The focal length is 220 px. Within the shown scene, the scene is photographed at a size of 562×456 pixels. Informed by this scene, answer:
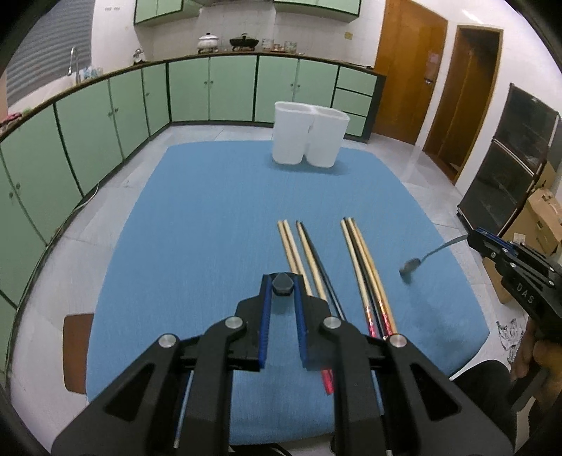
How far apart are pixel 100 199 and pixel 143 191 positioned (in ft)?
3.807

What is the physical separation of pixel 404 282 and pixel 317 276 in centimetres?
13.3

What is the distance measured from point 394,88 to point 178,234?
285.7 centimetres

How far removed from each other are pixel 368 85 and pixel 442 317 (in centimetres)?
209.9

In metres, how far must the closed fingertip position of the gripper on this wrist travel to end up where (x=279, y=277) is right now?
0.006

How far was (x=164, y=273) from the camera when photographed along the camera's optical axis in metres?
0.238

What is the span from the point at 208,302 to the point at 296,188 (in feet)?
0.829

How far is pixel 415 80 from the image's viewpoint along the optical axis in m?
1.808

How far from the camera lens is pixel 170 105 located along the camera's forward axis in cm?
178.7

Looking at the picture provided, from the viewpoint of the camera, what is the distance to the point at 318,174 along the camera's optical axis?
1.427 feet

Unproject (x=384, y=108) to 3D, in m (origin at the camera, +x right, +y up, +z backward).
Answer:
(1.274, 1.530, -2.172)

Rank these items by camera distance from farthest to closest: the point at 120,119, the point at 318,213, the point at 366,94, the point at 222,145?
the point at 366,94
the point at 120,119
the point at 222,145
the point at 318,213

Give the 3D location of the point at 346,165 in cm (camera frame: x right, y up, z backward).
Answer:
(15.5, 15.6, -48.6)

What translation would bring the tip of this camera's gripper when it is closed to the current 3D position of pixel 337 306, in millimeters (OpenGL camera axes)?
(63, -53, -100)

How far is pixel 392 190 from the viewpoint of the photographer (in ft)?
1.433

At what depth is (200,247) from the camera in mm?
275

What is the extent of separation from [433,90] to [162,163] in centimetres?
312.7

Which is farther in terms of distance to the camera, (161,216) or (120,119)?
(120,119)

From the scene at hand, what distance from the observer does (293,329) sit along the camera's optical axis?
0.696 ft

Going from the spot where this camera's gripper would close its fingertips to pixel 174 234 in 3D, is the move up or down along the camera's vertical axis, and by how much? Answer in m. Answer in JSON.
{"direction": "up", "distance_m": 0.028}

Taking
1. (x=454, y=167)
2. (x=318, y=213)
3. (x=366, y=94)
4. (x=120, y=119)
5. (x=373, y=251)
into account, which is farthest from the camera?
(x=454, y=167)

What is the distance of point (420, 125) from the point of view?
2235mm

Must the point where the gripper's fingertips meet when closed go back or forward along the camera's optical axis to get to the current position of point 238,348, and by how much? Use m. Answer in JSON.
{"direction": "back", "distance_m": 0.066}

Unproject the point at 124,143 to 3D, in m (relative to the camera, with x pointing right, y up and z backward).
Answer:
(-1.247, 0.682, -1.268)

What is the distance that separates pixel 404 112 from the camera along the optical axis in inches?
85.12

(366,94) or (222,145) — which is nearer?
(222,145)

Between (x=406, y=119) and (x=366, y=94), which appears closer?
(x=366, y=94)
